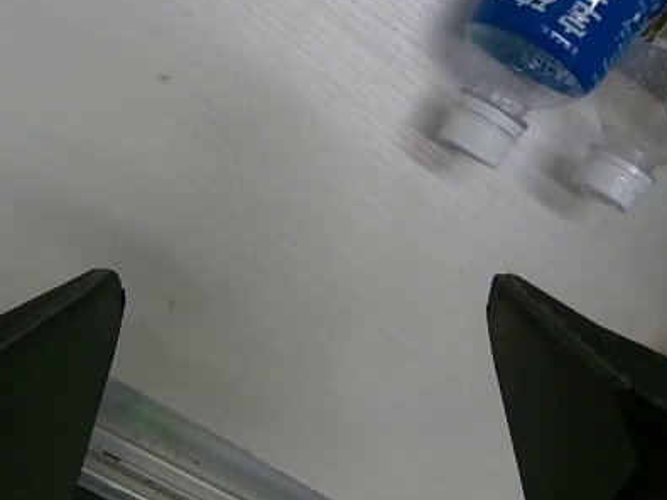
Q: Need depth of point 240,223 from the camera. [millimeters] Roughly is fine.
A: 309mm
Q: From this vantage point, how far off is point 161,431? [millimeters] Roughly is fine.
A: 332mm
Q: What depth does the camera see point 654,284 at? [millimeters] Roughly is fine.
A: 342mm
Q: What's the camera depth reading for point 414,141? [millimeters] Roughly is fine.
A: 310mm
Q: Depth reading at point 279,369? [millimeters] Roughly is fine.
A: 329mm
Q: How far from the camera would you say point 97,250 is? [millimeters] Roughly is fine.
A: 304mm
